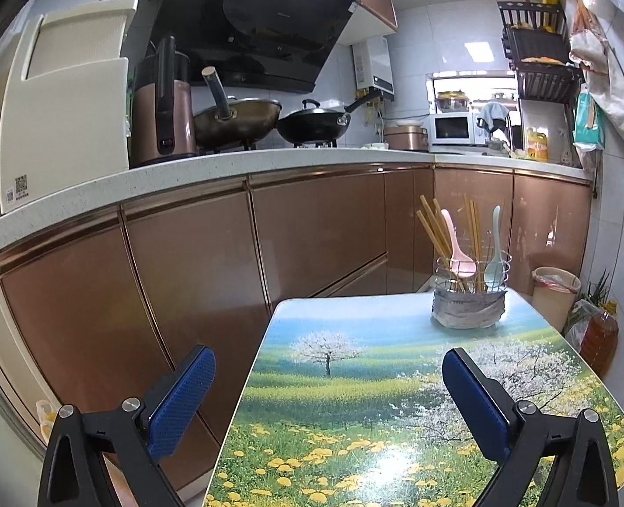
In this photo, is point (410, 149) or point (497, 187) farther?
point (410, 149)

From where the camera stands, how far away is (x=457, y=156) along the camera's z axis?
118.2 centimetres

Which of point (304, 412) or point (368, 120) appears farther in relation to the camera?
point (368, 120)

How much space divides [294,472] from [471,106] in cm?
216.9

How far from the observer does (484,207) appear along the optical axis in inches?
45.68

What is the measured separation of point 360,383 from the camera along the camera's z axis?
0.352m

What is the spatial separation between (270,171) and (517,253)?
4.152 ft

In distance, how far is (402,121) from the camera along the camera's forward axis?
1.586 m

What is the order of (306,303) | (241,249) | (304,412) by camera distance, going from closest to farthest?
(304,412)
(241,249)
(306,303)

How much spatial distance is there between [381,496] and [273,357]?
0.945ft

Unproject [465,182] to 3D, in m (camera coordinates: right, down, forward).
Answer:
(0.784, -0.380, 1.193)

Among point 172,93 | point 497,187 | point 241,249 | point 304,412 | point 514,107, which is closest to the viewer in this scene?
point 304,412

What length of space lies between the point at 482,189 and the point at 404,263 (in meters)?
0.588

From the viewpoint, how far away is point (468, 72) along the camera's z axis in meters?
1.351

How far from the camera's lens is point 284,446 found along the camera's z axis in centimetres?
26.0

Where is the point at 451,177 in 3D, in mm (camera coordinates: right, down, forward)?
(722, -412, 1243)

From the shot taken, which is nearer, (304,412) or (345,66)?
(304,412)

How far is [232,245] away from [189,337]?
199 mm

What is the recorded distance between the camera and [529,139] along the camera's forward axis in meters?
1.172

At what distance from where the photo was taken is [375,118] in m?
1.779

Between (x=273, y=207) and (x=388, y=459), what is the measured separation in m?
0.506

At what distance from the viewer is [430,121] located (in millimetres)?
1649

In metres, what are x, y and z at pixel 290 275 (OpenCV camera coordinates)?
(-0.051, 0.051, 0.641)
